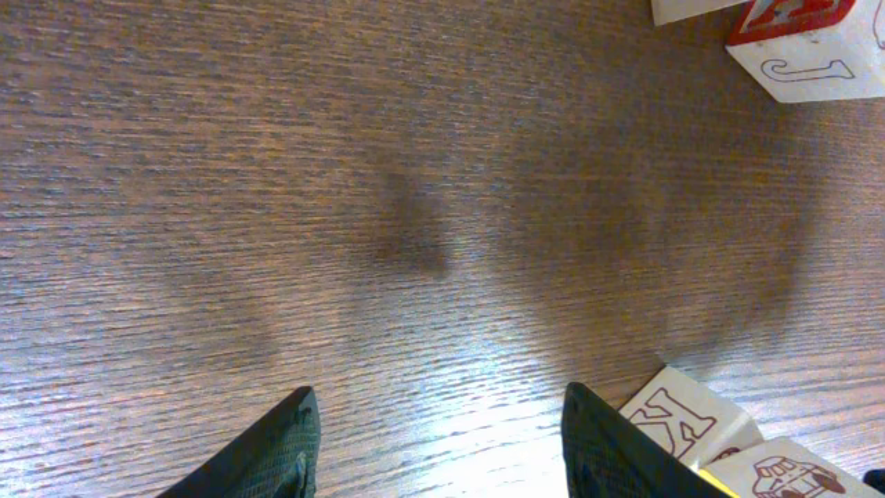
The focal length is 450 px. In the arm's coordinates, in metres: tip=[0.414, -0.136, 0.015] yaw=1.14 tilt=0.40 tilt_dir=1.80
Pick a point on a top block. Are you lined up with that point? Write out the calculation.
Top block: pixel (806, 43)
Where the gripper would land: (410, 358)
Gap right in the picture ≈ 0.095 m
Gap up in the picture ≈ 0.081 m
Picture right, in the arm's axes = (cos(yaw), sin(yaw)) = (cos(1.14), sin(1.14)) = (0.418, 0.909)
Picture up, in the arm's axes = (-sin(yaw), cos(yaw)) = (-0.909, 0.418)
Move = gap right × picture right + gap up × picture up = 0.095 × (0.418, 0.909) + 0.081 × (-0.909, 0.418) = (-0.034, 0.120) m
New position = tip + move = (0.414, -0.136) + (-0.034, 0.120) = (0.380, -0.016) m
Distance to move = √((-0.034)² + 0.120²) = 0.125 m
Lined up (within 0.02 m)? 0.125 ≥ 0.02, so no
